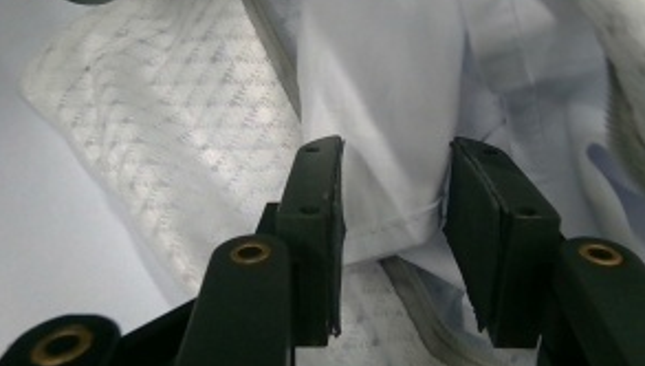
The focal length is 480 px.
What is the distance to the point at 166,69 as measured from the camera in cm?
14.6

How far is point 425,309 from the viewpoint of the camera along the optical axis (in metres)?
0.122

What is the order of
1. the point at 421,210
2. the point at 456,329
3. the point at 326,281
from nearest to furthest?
the point at 326,281 → the point at 421,210 → the point at 456,329

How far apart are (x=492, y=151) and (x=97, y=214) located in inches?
4.27

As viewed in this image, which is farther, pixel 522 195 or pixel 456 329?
pixel 456 329

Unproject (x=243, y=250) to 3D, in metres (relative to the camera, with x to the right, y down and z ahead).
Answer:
(-0.011, 0.009, 0.066)

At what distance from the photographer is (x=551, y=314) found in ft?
0.212

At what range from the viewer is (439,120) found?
0.090 m

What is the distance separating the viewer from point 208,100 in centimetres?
14.1

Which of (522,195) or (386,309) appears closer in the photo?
(522,195)

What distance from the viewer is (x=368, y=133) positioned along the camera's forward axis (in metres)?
0.095

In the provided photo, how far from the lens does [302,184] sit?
3.03 inches

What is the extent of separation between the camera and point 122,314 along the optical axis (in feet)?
0.433

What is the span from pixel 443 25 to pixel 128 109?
98mm

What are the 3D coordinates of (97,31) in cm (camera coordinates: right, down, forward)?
(-6.9, -4.7, 15.0)

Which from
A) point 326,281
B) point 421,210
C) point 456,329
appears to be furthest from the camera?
point 456,329

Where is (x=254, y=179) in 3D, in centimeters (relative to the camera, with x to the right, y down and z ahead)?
(-1.8, -0.1, 13.0)

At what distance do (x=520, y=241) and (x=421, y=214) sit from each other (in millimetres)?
24

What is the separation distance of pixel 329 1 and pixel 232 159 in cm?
5.7

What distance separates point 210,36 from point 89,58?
38mm

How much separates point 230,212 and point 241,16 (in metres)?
0.057

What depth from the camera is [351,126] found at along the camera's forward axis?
0.097m

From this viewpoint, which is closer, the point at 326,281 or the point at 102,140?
the point at 326,281
